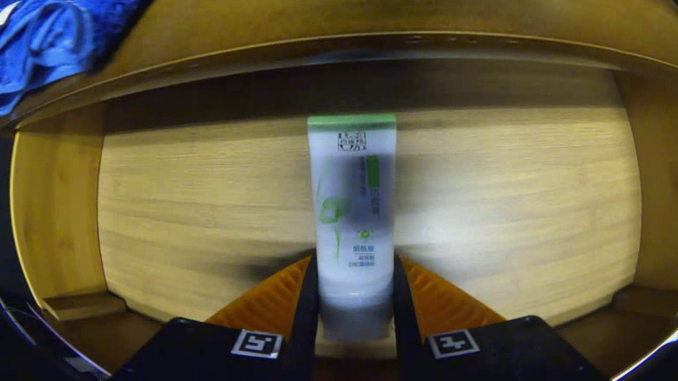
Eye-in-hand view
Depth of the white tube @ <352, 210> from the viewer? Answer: around 11.7 centimetres
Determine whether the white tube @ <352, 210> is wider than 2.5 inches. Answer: no
